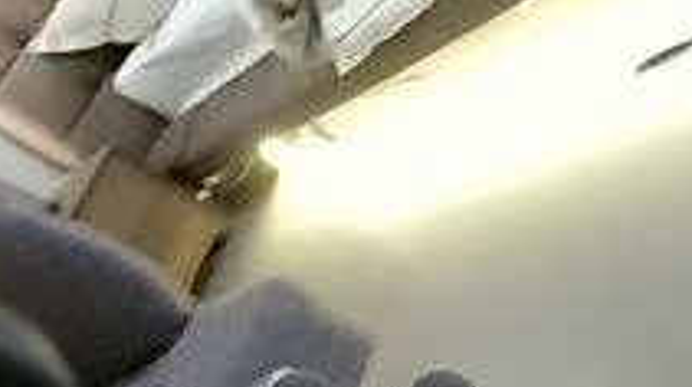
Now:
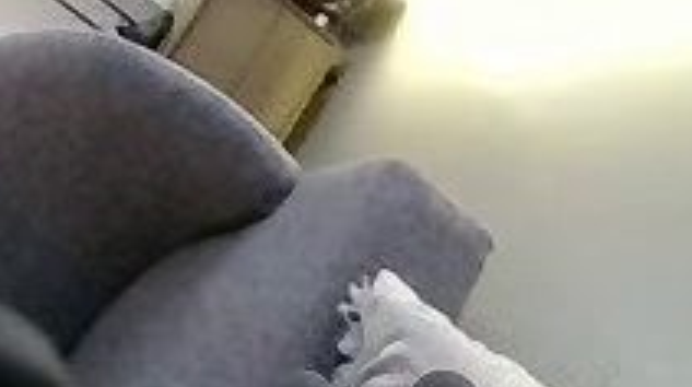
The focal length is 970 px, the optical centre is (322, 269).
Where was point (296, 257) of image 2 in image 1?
[195, 376]
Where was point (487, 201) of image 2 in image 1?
[363, 312]
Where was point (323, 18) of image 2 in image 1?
[204, 192]
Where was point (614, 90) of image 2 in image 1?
[465, 212]
